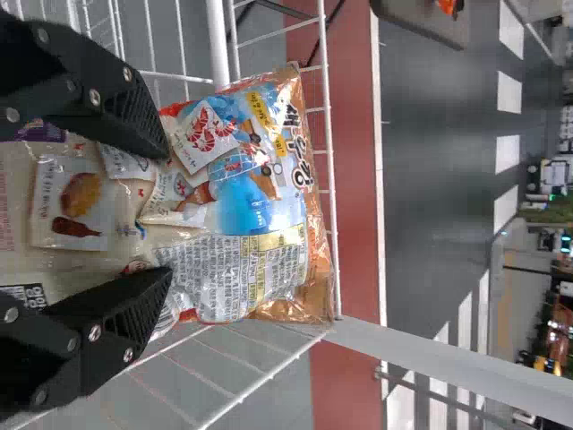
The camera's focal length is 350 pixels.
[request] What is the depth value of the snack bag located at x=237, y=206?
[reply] 0.17 m.
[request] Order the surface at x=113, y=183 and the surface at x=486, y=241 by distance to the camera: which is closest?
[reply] the surface at x=113, y=183
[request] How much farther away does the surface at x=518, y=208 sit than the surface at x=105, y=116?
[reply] Depth difference is 6.21 m.
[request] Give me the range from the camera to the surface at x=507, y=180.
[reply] Its depth is about 5.46 m.
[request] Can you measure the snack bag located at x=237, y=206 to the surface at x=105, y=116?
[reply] Estimated: 0.07 m.
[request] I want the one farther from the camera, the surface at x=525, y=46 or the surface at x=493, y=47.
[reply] The surface at x=525, y=46 is farther.
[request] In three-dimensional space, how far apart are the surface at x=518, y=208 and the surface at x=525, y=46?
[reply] Somewhere around 2.73 m.
